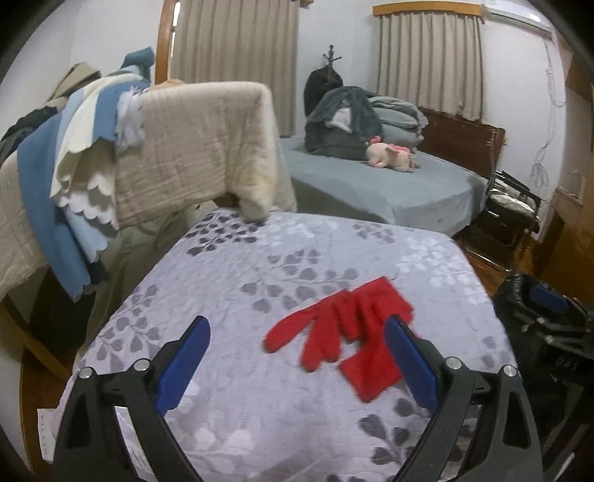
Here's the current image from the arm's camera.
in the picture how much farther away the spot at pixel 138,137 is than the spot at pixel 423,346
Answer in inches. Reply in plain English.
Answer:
Around 8.9 in, I think.
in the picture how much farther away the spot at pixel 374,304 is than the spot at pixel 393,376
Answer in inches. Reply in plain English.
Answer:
Around 3.0 in, I think.
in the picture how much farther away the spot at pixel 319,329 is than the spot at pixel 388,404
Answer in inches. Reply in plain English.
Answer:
Around 2.7 in, I think.
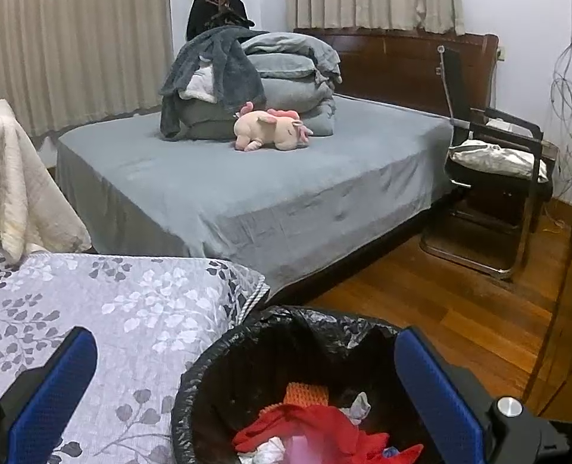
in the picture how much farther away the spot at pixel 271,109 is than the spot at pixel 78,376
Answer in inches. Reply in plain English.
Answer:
Around 56.3 in, I think.
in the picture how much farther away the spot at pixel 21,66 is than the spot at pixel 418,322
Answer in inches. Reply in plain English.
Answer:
Around 24.3 in, I think.
